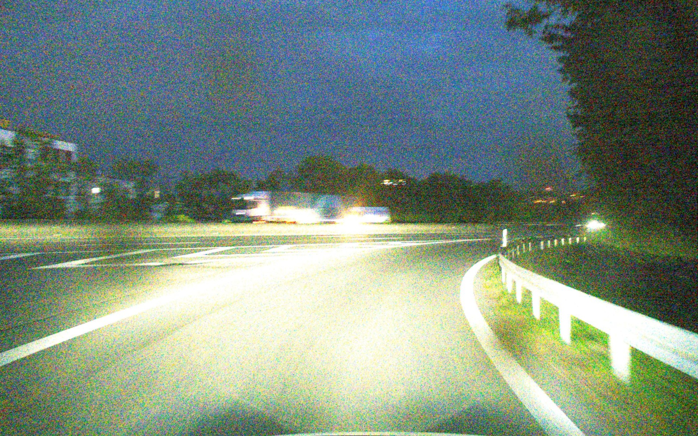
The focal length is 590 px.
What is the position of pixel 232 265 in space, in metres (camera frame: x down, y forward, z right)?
(1.38, 16.59, -3.45)

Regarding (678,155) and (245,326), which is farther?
(678,155)

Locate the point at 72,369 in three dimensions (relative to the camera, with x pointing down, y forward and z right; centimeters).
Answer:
(137, 542, -261)

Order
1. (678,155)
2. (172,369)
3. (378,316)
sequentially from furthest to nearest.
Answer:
(678,155)
(378,316)
(172,369)

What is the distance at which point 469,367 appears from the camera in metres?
6.24

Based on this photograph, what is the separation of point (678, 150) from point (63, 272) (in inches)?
536

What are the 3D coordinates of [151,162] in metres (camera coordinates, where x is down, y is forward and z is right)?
(-5.69, 67.01, -23.20)

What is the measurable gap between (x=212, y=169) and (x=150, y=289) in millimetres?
65420

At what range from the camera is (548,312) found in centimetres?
1001

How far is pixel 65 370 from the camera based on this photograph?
5357 millimetres

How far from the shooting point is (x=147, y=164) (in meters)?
67.8

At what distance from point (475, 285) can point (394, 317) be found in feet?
19.7

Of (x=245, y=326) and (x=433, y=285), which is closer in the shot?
(x=245, y=326)

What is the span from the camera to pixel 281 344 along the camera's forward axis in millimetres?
6813

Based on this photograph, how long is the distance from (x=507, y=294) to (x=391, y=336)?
5498 millimetres

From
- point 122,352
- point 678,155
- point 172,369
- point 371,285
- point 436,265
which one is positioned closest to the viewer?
point 172,369

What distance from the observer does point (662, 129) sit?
1120 centimetres

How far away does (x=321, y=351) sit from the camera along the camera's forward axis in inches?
259

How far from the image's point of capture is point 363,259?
67.8 ft

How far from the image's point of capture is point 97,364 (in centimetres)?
559

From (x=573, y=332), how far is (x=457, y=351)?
254 centimetres

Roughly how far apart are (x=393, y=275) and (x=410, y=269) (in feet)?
6.67

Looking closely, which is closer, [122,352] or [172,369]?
[172,369]
